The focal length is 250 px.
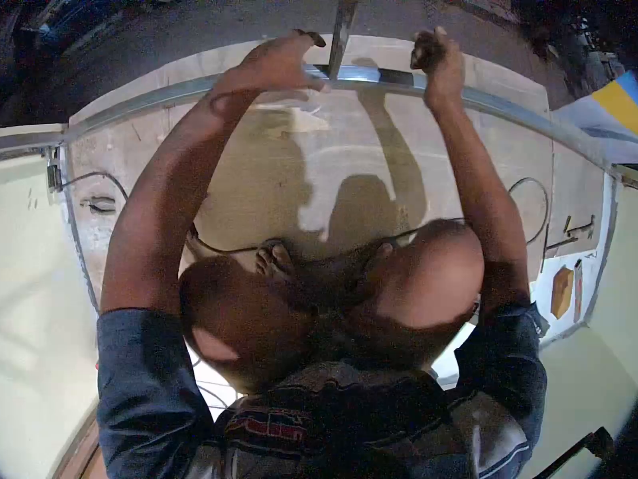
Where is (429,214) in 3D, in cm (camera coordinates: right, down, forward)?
(29.5, -6.5, 60.5)

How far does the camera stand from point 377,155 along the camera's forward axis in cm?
55.8

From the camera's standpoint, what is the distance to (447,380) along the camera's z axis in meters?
0.242

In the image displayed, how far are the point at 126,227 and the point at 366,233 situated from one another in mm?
532

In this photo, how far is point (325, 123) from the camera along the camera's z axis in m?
0.530

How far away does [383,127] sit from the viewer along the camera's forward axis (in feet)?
1.756

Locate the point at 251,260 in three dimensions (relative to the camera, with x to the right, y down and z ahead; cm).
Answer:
(-16.9, 5.2, 59.8)

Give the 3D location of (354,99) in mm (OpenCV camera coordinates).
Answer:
(90, -329, 510)

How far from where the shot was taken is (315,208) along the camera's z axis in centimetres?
59.1

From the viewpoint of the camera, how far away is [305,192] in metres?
0.579

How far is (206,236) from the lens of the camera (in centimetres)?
58.0

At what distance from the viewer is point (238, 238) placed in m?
0.584

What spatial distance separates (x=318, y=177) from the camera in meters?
0.574
